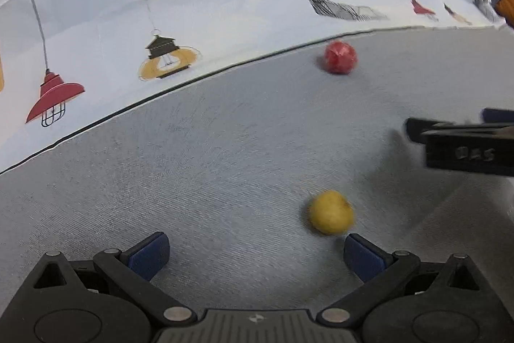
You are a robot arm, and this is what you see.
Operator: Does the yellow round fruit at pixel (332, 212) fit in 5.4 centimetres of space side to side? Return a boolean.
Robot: true
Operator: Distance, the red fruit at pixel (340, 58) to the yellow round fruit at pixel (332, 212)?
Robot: 15.5 centimetres
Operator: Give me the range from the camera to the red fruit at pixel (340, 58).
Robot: 22.4 centimetres
